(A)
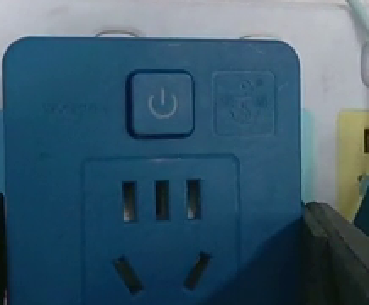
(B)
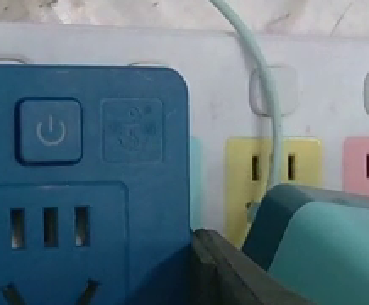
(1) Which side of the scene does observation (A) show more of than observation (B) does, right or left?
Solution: left
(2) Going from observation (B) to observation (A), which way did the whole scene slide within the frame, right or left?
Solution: right
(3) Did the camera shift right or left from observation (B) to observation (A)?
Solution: left
